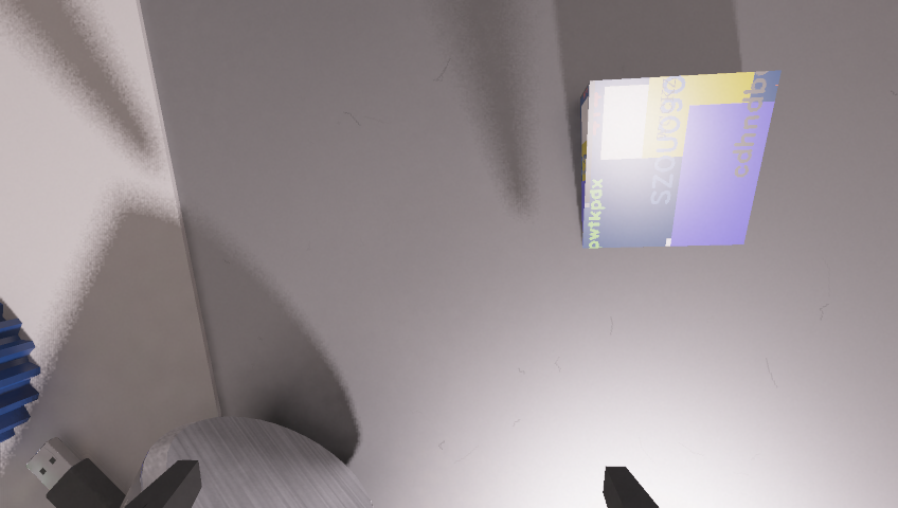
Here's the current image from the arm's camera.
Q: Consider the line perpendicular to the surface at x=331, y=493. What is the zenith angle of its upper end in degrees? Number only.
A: 90
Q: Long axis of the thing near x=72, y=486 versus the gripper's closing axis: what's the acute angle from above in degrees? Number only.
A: 43
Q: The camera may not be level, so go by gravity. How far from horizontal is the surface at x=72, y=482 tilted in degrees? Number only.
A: 1
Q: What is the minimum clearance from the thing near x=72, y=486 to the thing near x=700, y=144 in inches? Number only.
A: 6.6
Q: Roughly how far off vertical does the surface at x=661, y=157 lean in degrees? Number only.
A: 61
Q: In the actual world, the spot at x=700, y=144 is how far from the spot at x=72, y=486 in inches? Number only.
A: 8.5
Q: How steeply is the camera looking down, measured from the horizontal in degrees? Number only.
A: 82
